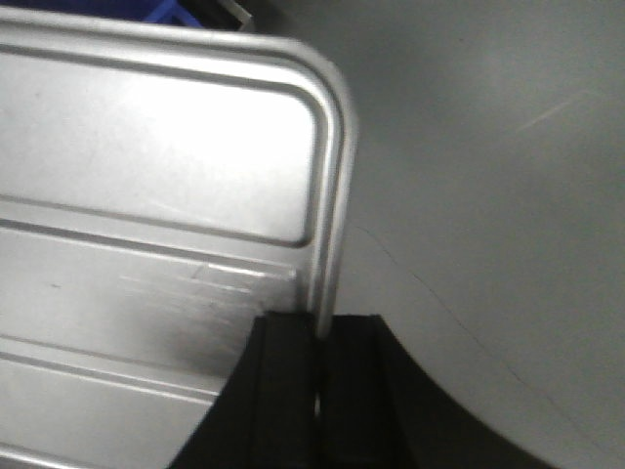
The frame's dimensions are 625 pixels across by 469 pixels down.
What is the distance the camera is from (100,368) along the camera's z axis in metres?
0.14

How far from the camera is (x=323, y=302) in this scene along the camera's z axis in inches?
4.42

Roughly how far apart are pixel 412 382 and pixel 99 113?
0.09 metres

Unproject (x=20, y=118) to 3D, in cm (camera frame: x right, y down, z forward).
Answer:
(-6.9, -2.4, 11.6)

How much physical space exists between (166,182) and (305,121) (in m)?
0.04

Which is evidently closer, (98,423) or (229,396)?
(229,396)

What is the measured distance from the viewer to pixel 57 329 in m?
0.14

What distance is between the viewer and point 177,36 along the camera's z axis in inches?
4.00

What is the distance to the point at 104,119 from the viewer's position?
113mm

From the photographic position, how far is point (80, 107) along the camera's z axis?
11.3 centimetres

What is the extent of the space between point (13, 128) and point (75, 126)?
0.02m

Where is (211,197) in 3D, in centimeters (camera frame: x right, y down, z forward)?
(-2.4, -0.5, 11.5)

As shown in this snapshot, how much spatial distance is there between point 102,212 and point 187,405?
0.06 metres

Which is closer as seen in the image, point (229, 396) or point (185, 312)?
point (229, 396)

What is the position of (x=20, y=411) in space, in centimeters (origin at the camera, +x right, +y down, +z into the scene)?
(-8.9, 5.9, 14.9)

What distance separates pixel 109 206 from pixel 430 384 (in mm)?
85

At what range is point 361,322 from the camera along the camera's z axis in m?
0.11

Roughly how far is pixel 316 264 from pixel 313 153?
26mm

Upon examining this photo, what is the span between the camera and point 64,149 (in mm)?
116

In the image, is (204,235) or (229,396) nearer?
(229,396)

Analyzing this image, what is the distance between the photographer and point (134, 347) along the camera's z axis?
0.431ft
